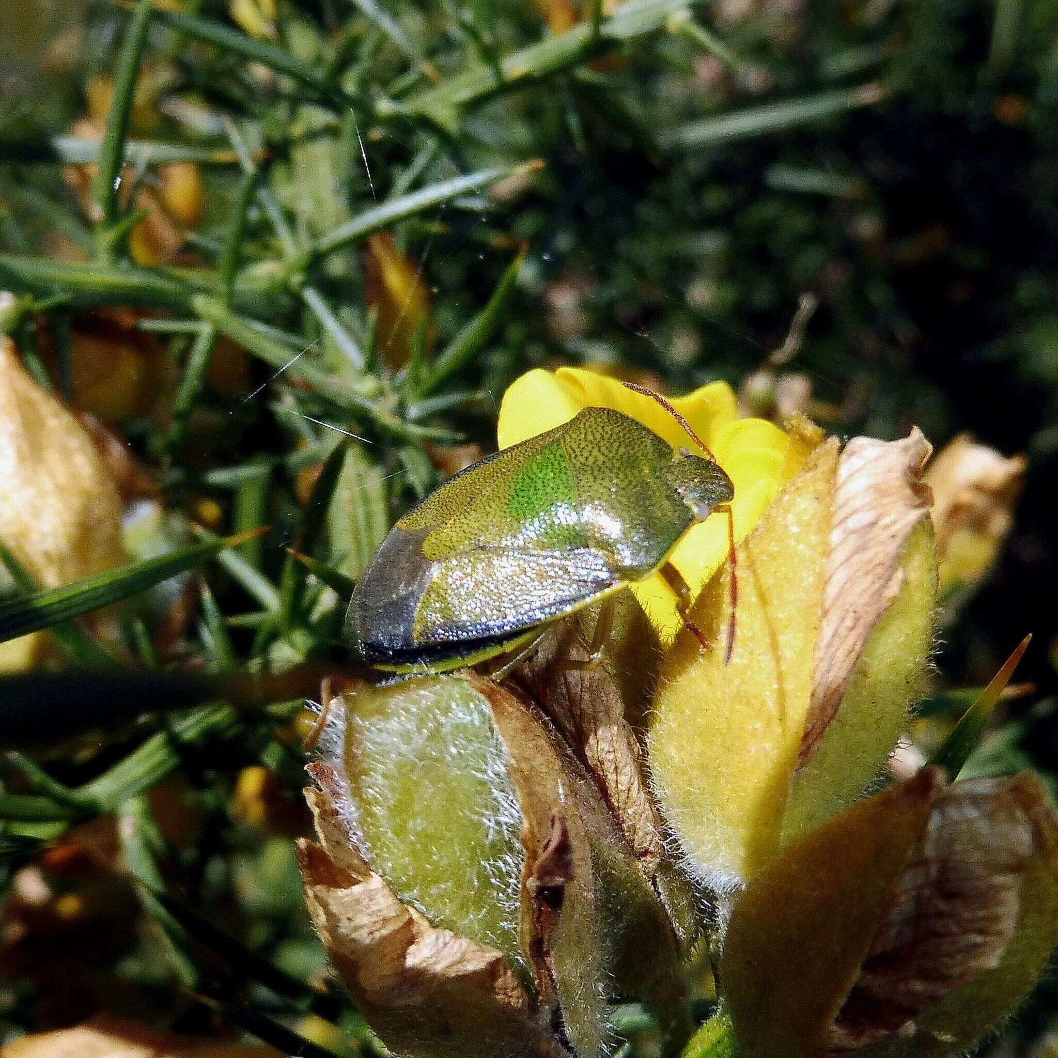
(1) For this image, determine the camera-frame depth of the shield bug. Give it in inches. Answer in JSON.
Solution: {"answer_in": 2.0}
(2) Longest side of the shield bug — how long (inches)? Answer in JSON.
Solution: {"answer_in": 0.5}
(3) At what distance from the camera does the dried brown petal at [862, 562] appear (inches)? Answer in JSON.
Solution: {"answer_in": 1.9}
